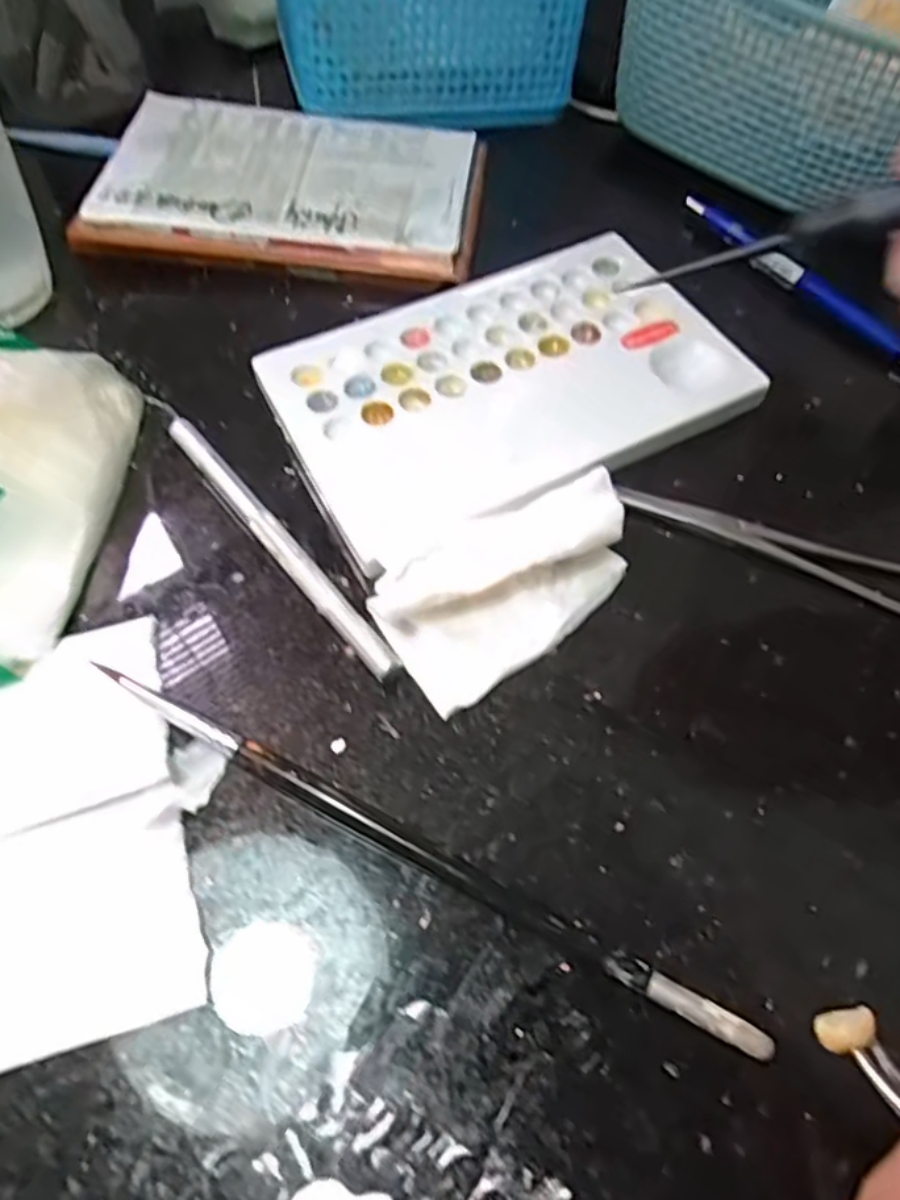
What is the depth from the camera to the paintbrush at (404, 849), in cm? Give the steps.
Edge pixels: (105, 673), (776, 1054)
Physical span across the line of sight ≈ 18.9 cm
Span in pixels = √((776 - 105)² + (1054 - 673)²) = 772 px
Focal length ≈ 750 px
Depth = focal length · physical span / span in pixels = 750 · 18.9 / 772 = 18.4 cm
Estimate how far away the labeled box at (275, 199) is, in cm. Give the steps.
Edge pixels: (100, 170), (479, 207)
Physical span across the line of sight ≈ 15.8 cm
Span in pixels = √((479 - 100)² + (207 - 170)²) = 381 px
Depth = focal length · physical span / span in pixels = 750 · 15.8 / 381 = 31.1 cm
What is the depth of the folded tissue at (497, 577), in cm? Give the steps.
Edge pixels: (400, 661), (623, 505)
Physical span across the line of sight ≈ 7.8 cm
Span in pixels = √((623 - 400)² + (661 - 505)²) = 272 px
Depth = focal length · physical span / span in pixels = 750 · 7.8 / 272 = 21.5 cm
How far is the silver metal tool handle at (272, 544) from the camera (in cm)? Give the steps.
Edge pixels: (170, 420), (393, 674)
Physical span across the line of sight ≈ 10.3 cm
Span in pixels = √((393 - 170)² + (674 - 420)²) = 338 px
Depth = focal length · physical span / span in pixels = 750 · 10.3 / 338 = 22.9 cm
